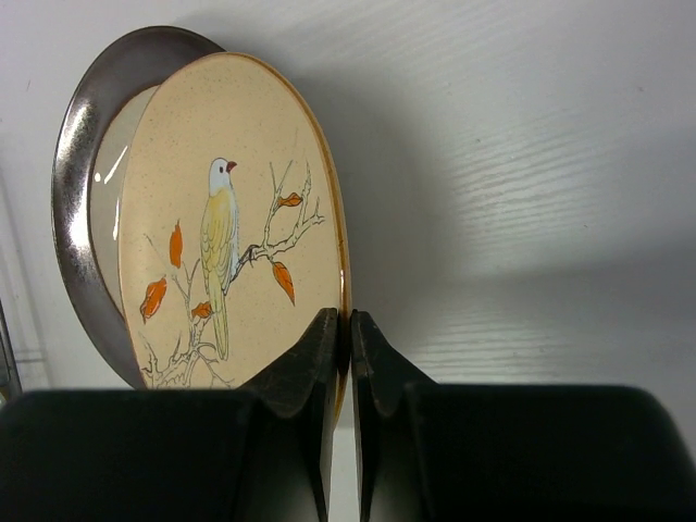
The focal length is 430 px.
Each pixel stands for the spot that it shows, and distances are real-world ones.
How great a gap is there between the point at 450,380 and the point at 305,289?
8.4 cm

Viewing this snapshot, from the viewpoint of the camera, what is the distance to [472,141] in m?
0.184

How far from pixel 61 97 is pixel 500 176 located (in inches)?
13.34

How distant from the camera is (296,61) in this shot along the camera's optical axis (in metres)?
0.222

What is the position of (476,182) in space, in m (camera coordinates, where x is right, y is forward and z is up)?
(0.057, 0.185, 0.033)

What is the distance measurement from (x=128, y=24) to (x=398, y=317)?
0.261 meters

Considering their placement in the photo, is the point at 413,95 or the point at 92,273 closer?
the point at 413,95

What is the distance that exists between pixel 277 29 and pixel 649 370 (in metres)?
0.232

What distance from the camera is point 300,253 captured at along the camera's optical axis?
7.16 inches

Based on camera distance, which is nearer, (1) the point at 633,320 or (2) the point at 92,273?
(1) the point at 633,320

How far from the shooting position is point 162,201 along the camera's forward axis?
0.238 meters

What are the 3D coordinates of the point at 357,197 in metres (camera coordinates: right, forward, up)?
(0.007, 0.216, 0.031)

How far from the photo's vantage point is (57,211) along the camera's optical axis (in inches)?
13.00

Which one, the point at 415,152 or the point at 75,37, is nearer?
the point at 415,152

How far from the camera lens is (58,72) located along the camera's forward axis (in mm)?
329

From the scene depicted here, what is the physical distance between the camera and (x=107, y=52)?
271mm

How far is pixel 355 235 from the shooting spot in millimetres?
220
